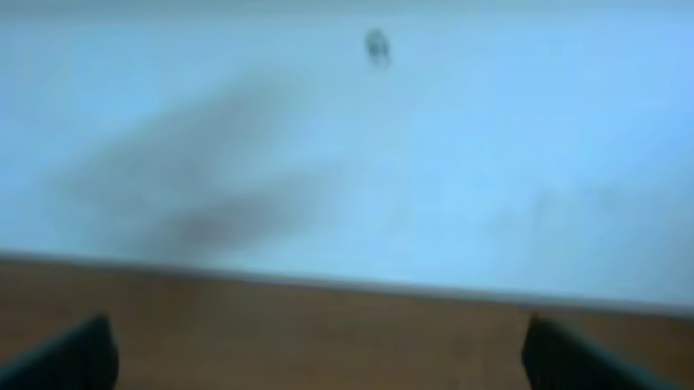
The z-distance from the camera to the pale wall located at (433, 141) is fourteen inches.
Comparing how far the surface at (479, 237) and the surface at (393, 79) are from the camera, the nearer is the surface at (393, 79).
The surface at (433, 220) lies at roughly seventeen inches from the camera.
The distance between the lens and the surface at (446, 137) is fourteen inches.
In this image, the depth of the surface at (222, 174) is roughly sixteen inches.
